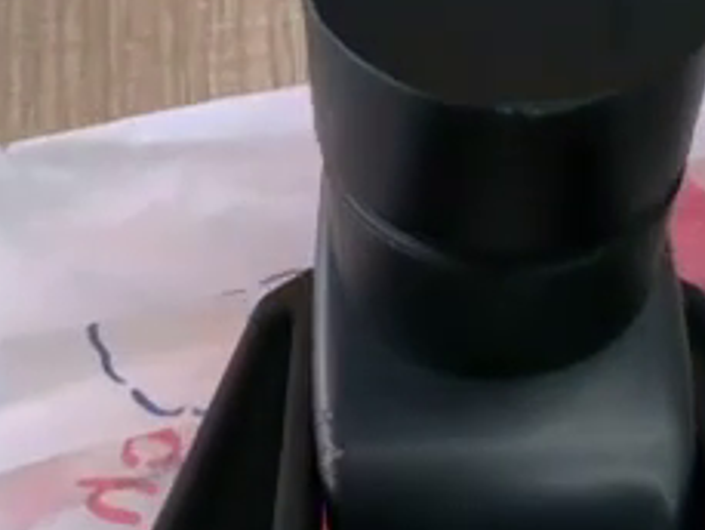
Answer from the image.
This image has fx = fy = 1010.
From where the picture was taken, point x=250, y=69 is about 219 millimetres away.
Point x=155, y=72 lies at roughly 222 millimetres from the camera.
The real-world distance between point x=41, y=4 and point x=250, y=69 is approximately 53 millimetres.
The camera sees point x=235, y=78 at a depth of 219 millimetres.
